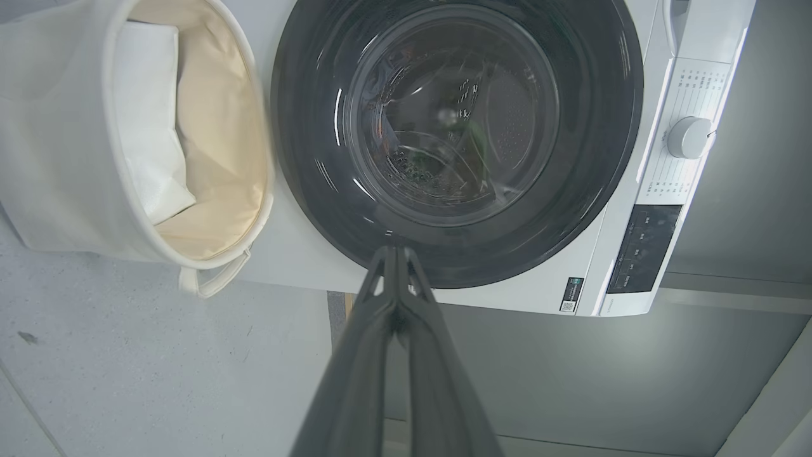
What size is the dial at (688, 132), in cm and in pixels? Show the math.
Physical span ≈ 5.1 cm
Edge pixels: (684, 158), (691, 116)
Span in the image = √((691 - 684)² + (158 - 116)²) = 43 px
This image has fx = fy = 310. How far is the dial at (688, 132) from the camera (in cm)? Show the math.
Depth = focal length · physical span / span in the image = 310 · 5.1 / 43 = 36.8 cm
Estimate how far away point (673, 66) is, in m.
0.355
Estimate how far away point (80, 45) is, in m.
0.209
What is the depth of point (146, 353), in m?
0.530
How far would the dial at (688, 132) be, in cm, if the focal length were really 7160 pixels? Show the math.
Depth = focal length · physical span / span in the image = 7160 · 5.1 / 43 = 849.2 cm
